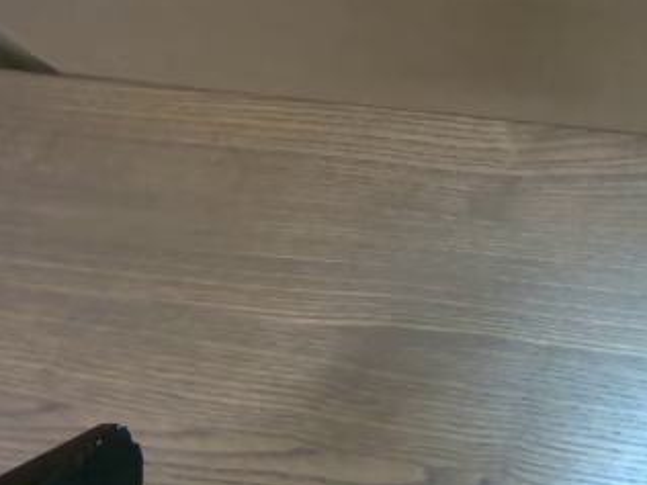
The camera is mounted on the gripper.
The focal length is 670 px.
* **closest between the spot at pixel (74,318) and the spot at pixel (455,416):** spot at pixel (455,416)
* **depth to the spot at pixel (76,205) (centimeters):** 56
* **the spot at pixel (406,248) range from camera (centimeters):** 48
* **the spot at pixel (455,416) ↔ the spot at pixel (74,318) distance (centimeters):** 29
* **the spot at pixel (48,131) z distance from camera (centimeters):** 59
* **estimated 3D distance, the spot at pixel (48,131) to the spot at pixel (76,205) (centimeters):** 8
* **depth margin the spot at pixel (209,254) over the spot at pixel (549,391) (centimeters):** 10
